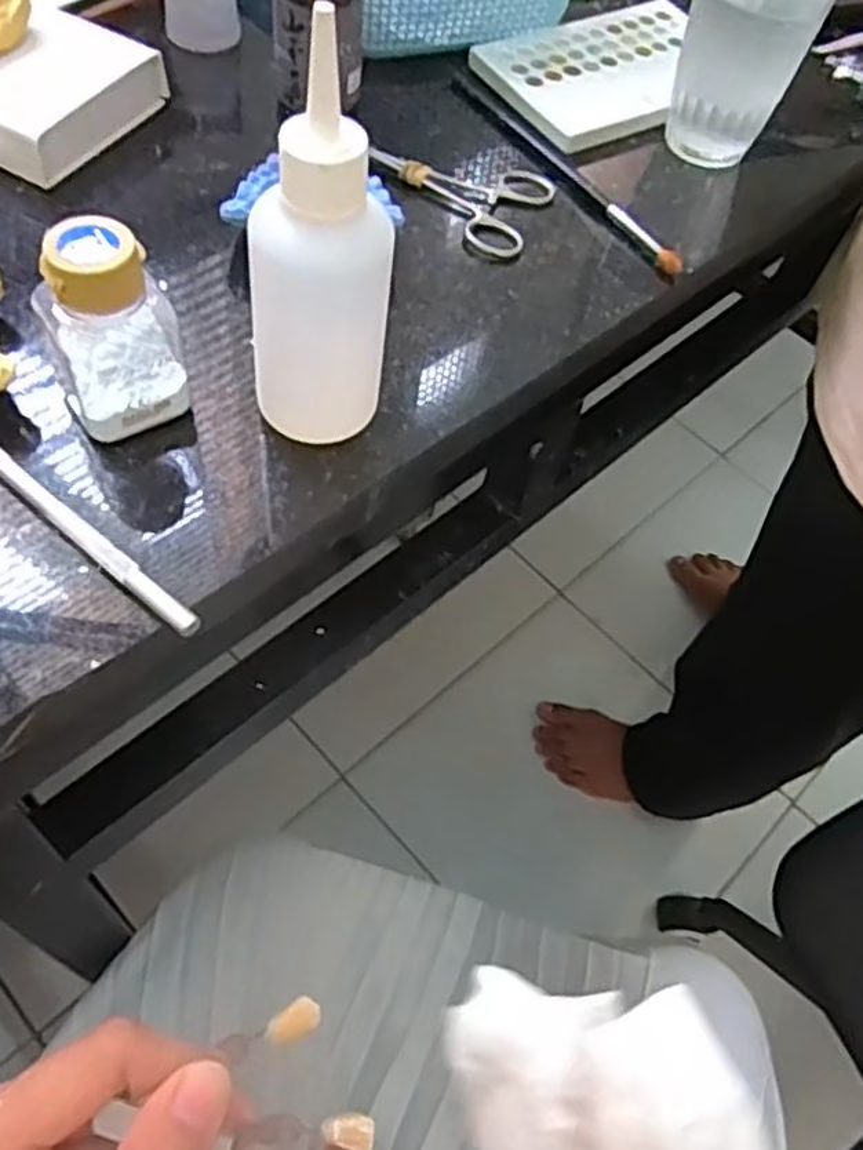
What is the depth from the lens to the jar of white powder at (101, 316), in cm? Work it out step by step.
Edges: (67, 217), (146, 431)
Physical size parallel to the image plane ≈ 8.2 cm
Apparent size = √((146 − 67)² + (431 − 217)²) = 228 px
Focal length ≈ 880 px
Distance = focal length × physical size ÷ apparent size = 880 × 8.2 ÷ 228 = 31.6 cm
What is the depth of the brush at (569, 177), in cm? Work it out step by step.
Edges: (460, 72), (682, 275)
Physical size parallel to the image plane ≈ 15.5 cm
Apparent size = √((682 − 460)² + (275 − 72)²) = 301 px
Distance = focal length × physical size ÷ apparent size = 880 × 15.5 ÷ 301 = 45.3 cm
